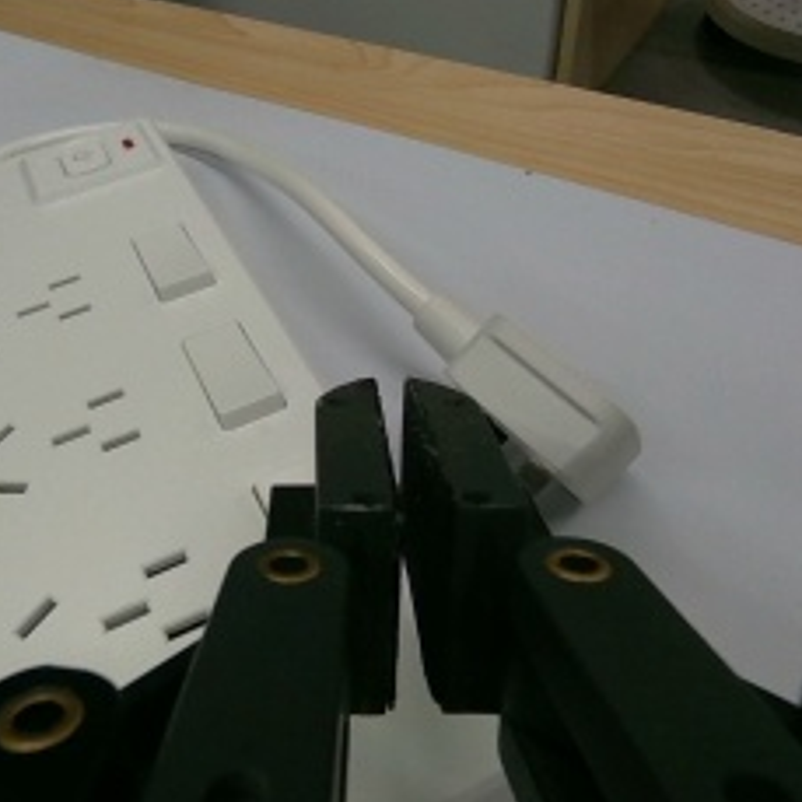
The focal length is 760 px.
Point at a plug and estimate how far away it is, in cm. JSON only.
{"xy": [576, 436], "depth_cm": 13.5}
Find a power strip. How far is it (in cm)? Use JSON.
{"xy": [106, 383], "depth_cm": 16.4}
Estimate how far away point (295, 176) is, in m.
0.21
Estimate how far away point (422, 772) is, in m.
0.11
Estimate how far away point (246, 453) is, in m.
0.15
